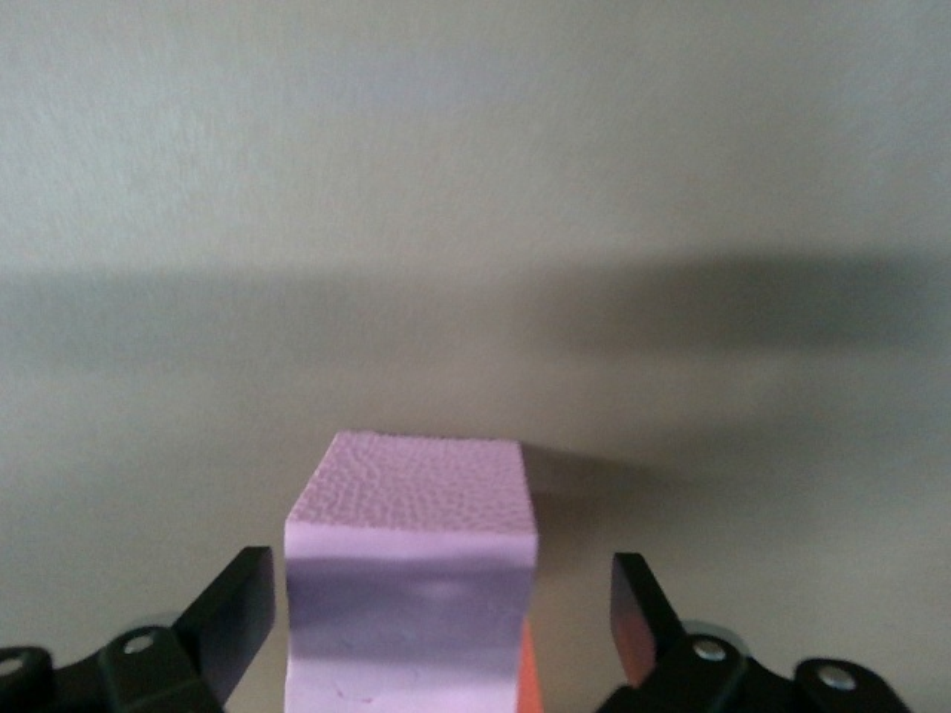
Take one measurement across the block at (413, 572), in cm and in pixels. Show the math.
Physical size ≈ 5.4 cm
Edge pixels: (287, 572), (532, 572)
Size in pixels = 532 − 287 = 245 px
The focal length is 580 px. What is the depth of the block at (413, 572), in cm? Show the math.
Distance = focal length × physical size / size in pixels = 580 × 5.4 / 245 = 12.8 cm
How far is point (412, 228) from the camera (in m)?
0.172
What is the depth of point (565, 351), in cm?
18.1
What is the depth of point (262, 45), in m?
0.160
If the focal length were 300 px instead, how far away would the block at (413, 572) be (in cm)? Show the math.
Distance = focal length × physical size / size in pixels = 300 × 5.4 / 245 = 6.6 cm
